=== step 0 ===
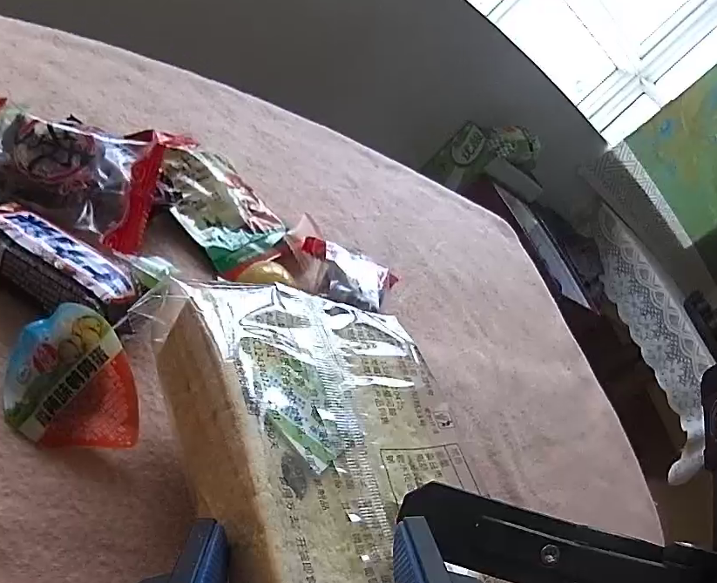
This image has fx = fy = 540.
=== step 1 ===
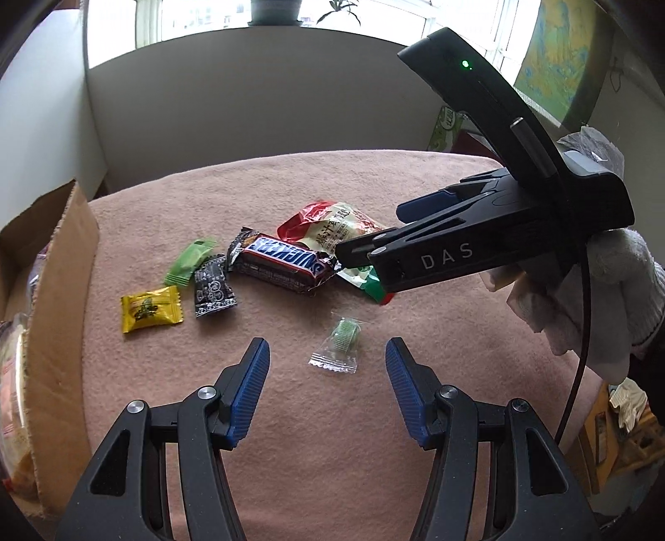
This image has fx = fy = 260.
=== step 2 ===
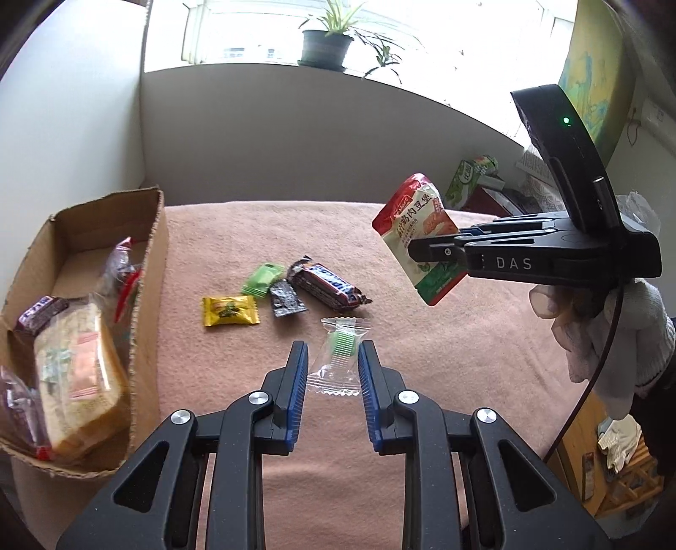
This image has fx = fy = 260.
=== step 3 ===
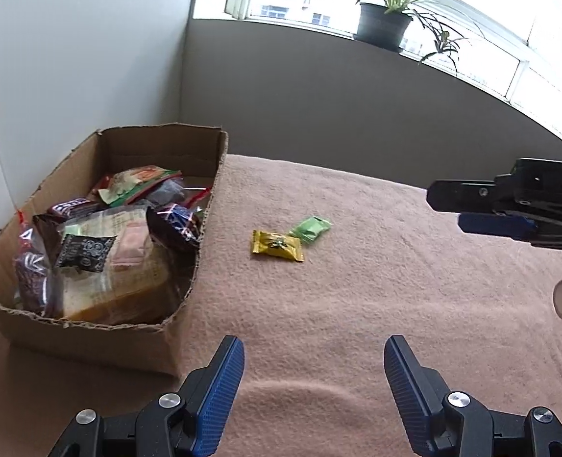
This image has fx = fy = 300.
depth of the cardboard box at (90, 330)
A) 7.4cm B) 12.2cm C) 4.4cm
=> B) 12.2cm
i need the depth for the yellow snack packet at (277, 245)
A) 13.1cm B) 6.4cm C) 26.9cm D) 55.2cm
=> C) 26.9cm
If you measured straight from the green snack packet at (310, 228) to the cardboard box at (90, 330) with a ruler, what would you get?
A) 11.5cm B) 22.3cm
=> B) 22.3cm
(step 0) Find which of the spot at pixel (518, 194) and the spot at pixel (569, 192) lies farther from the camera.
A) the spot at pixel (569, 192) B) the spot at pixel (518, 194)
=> A) the spot at pixel (569, 192)
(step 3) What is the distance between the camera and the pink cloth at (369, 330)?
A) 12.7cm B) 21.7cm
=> B) 21.7cm
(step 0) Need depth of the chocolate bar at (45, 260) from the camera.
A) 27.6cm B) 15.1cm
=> B) 15.1cm
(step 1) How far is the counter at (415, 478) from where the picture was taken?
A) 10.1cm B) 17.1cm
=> A) 10.1cm
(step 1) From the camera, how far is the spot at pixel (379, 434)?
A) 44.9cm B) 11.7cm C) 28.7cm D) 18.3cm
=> B) 11.7cm
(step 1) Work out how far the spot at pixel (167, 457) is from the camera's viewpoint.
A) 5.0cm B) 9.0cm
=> B) 9.0cm
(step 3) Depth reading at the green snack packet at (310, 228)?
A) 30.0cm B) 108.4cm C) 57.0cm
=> A) 30.0cm
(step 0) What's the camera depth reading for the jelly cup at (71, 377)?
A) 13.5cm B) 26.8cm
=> A) 13.5cm
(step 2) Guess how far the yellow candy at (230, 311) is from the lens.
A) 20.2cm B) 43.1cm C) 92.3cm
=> A) 20.2cm
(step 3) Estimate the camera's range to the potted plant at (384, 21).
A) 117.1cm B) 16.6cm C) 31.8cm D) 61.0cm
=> D) 61.0cm
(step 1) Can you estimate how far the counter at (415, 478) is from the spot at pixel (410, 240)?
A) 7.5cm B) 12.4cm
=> B) 12.4cm
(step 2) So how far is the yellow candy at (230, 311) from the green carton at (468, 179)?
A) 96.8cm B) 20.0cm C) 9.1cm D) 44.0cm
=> A) 96.8cm
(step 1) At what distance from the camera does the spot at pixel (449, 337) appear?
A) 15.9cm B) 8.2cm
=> A) 15.9cm
